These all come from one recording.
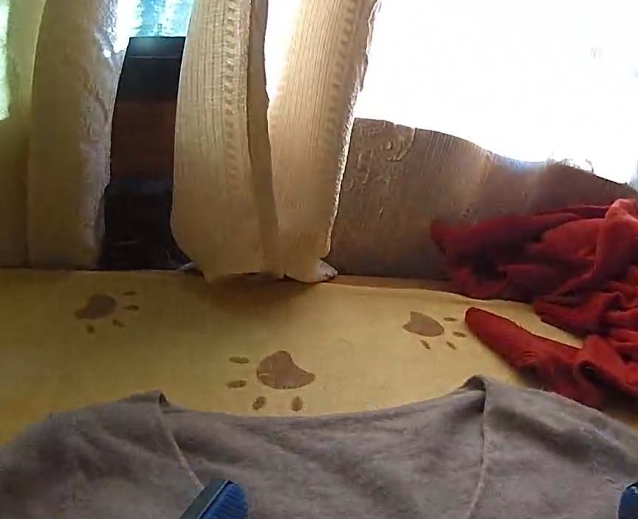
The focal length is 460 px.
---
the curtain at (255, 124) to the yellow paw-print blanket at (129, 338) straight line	19 centimetres.
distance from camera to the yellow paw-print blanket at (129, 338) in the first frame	34 centimetres.
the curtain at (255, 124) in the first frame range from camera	32 centimetres.
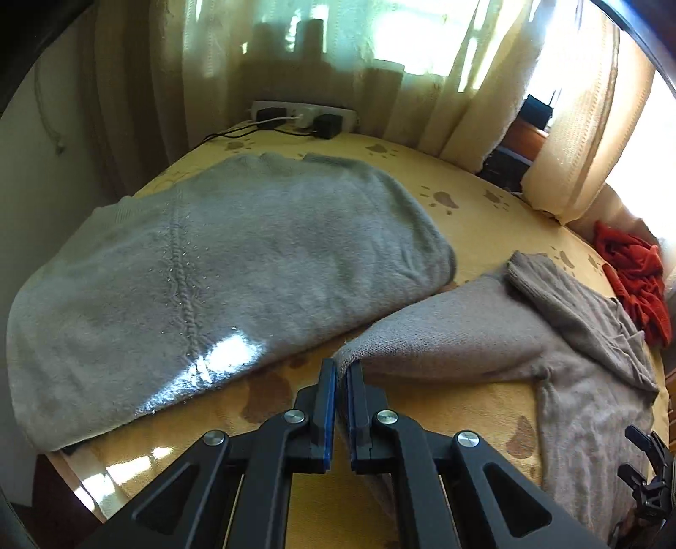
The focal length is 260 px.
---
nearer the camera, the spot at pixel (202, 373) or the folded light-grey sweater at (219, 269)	The spot at pixel (202, 373).
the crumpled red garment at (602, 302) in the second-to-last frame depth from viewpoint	40 centimetres.
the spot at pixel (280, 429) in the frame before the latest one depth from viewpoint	26 centimetres.
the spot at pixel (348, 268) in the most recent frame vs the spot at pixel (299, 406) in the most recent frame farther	The spot at pixel (348, 268) in the most recent frame.
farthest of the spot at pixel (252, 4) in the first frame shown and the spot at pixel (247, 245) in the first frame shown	The spot at pixel (247, 245) in the first frame shown.
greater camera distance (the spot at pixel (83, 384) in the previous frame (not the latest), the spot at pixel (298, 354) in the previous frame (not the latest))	The spot at pixel (298, 354) in the previous frame (not the latest).
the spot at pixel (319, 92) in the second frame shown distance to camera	42 centimetres.
